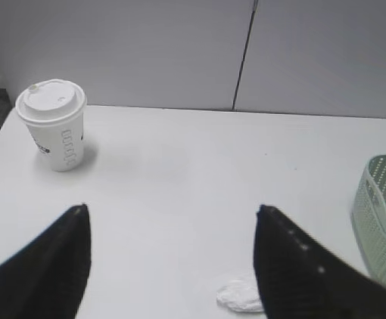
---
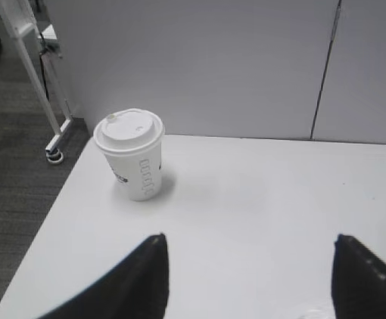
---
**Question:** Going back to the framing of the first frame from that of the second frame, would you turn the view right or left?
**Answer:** right

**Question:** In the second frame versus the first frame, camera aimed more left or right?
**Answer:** left

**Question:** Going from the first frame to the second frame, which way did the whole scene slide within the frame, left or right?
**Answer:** right

